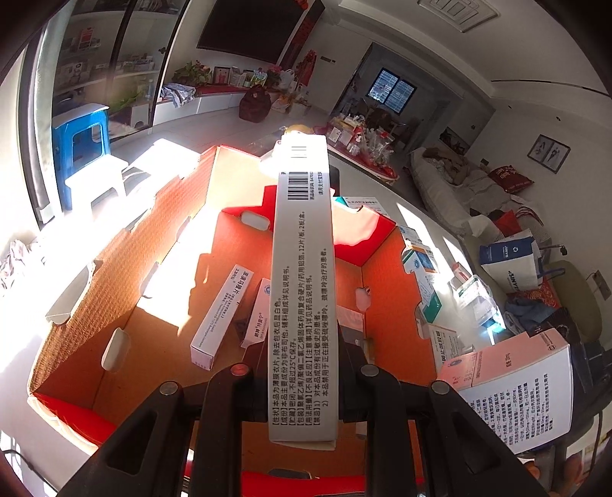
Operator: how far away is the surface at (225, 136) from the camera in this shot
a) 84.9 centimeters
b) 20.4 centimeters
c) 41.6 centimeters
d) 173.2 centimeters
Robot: d
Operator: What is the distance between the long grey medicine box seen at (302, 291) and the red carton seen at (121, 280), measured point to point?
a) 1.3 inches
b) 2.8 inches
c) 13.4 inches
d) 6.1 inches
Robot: d
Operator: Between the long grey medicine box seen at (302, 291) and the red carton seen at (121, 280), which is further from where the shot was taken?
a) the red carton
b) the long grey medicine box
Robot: a
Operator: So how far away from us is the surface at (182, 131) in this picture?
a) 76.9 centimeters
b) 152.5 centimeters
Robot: b
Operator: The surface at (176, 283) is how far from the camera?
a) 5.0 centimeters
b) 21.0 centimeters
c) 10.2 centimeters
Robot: b
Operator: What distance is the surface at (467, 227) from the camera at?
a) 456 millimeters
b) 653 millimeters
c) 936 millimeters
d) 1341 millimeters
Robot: d
